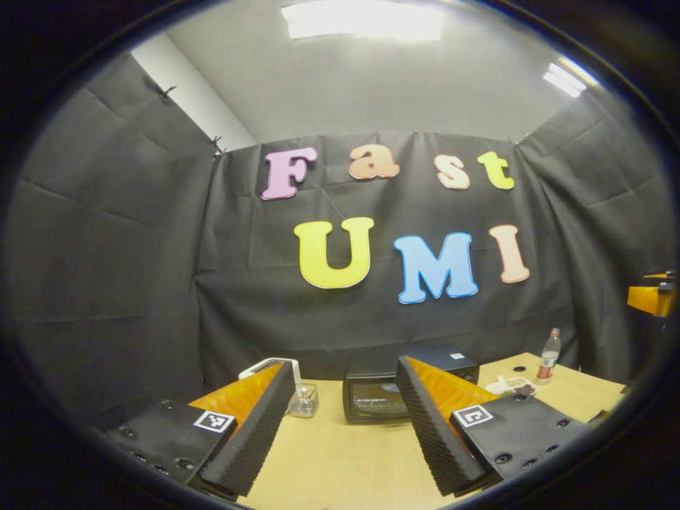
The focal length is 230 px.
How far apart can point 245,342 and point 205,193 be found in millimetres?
917

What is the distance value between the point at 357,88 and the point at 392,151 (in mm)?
1506

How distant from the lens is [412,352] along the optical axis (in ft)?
2.139

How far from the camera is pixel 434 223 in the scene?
3.283 feet

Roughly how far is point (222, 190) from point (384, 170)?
910 mm

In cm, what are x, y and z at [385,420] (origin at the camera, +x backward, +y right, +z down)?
(-46.4, 13.0, 52.5)

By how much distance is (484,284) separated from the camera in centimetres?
88.4

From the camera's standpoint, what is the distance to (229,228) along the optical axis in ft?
3.451

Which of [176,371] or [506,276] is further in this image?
[506,276]

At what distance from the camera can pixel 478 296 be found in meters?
0.874

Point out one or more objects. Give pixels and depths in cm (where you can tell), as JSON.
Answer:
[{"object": "small clear jar", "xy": [305, 401]}, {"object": "clear bottle", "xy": [548, 357]}, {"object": "black electric oven", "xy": [379, 397], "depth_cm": 47.6}, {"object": "white food tray", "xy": [511, 386]}, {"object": "white appliance", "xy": [296, 372]}]

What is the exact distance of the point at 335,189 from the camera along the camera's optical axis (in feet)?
3.642

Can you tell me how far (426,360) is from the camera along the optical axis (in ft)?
1.809

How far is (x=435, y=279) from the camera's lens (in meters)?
0.921

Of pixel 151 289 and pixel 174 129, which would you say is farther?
pixel 174 129

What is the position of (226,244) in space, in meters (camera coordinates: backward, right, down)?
(-1.018, -0.561, -0.060)

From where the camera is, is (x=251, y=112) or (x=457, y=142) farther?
(x=251, y=112)

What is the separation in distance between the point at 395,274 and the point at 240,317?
2.395 feet
